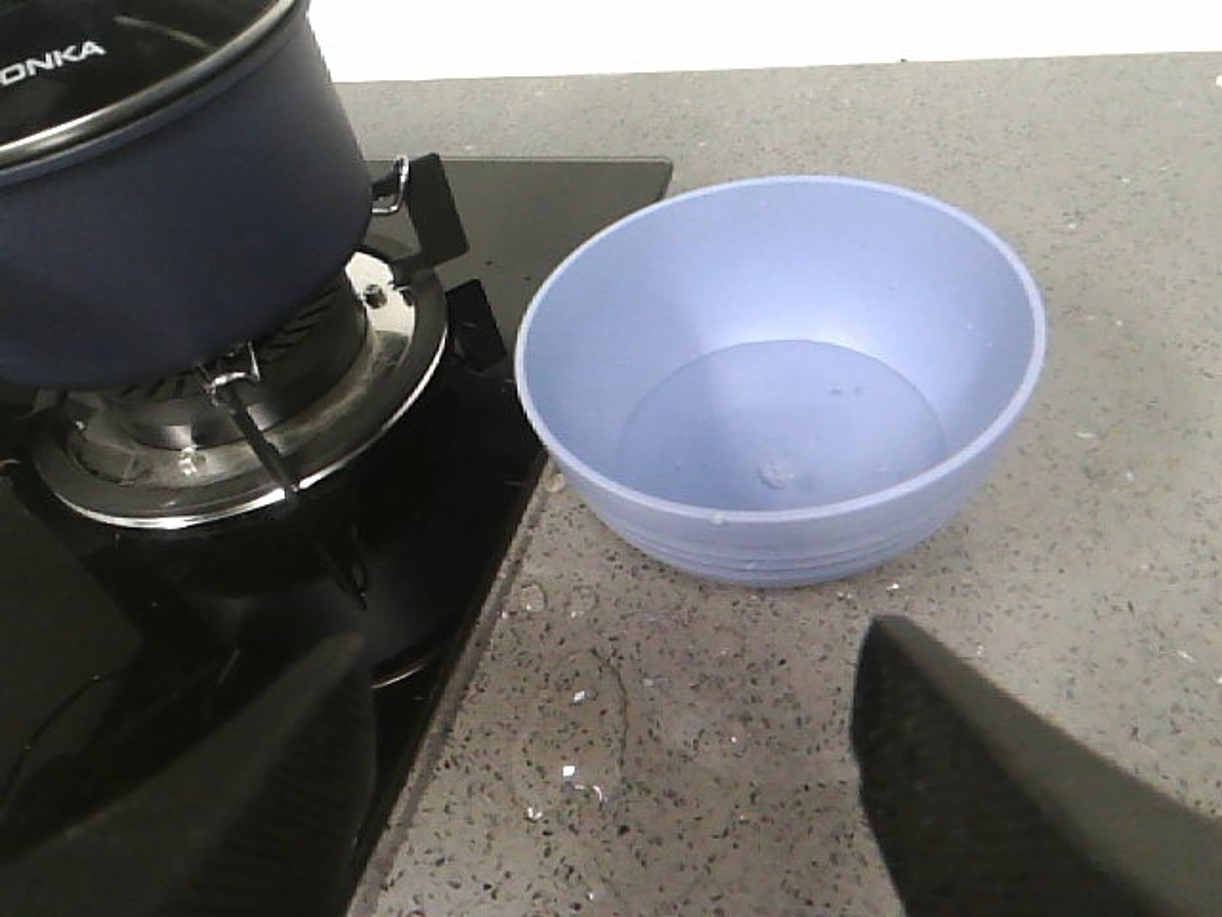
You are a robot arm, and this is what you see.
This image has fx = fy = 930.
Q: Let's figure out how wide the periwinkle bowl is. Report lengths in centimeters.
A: 13.5 cm
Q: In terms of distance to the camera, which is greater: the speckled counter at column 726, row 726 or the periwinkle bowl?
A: the periwinkle bowl
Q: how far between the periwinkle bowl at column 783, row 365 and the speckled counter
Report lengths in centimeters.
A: 13.3 cm
